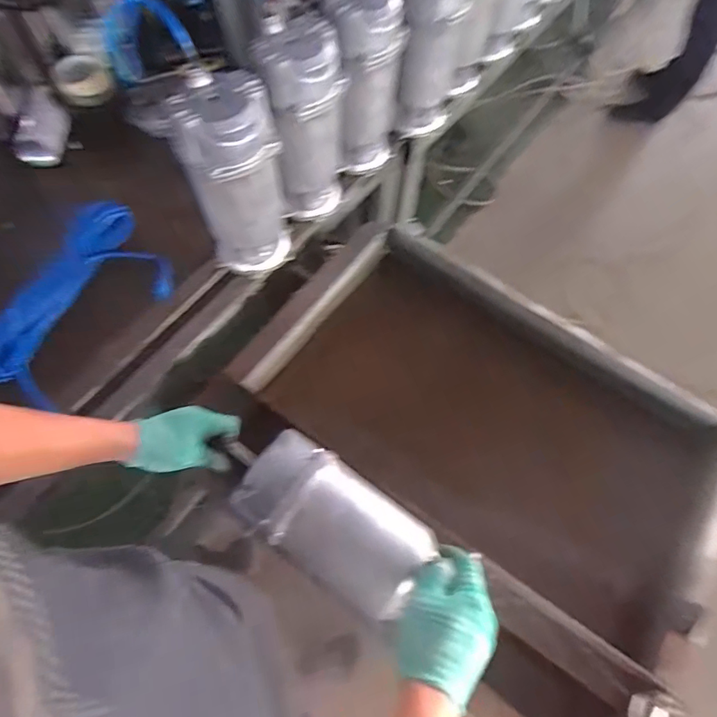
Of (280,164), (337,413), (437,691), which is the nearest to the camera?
(437,691)

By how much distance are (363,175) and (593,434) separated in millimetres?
839

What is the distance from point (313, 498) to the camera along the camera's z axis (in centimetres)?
55.4

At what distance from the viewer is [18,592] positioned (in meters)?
0.251

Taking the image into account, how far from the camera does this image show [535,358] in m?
1.130

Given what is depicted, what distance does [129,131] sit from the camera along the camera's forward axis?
0.988 m

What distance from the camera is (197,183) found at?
674 mm

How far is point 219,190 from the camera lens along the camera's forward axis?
2.199 ft

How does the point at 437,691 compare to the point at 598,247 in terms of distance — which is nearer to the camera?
the point at 437,691

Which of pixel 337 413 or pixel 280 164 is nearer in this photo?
pixel 280 164

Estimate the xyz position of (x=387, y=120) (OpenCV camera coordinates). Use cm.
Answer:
(5.6, -46.9, 91.9)

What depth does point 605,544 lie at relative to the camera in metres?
1.165

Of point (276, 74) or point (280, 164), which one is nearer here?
point (276, 74)

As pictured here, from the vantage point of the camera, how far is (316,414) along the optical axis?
1236 millimetres

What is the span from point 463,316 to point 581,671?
2.257 ft

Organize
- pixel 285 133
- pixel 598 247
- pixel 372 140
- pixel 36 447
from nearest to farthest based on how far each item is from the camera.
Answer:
pixel 36 447 < pixel 285 133 < pixel 372 140 < pixel 598 247

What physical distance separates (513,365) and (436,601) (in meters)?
0.808

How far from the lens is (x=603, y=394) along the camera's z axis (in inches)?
44.72

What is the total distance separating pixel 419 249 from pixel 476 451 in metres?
0.623

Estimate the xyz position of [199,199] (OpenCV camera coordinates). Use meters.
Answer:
(-0.245, -0.245, 0.717)

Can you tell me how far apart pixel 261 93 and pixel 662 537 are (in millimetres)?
1242

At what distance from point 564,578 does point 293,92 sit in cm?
125.8

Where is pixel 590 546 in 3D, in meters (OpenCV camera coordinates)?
(0.590, 0.477, 1.184)
